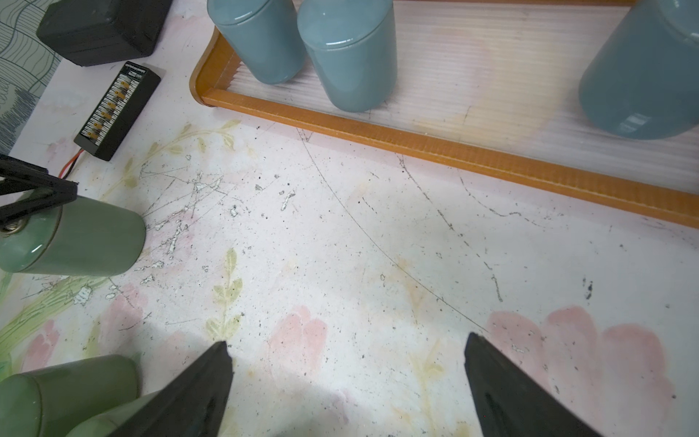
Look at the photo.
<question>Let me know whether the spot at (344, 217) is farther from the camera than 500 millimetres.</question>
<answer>No</answer>
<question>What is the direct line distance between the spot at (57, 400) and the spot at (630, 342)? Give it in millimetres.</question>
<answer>422 millimetres</answer>
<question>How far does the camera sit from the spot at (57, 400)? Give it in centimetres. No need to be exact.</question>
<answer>19 centimetres</answer>
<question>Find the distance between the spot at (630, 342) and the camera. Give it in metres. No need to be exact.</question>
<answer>0.16 metres</answer>
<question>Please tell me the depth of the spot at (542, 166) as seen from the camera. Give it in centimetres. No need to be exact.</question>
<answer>18 centimetres</answer>
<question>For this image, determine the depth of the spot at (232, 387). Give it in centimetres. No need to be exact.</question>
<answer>23 centimetres</answer>
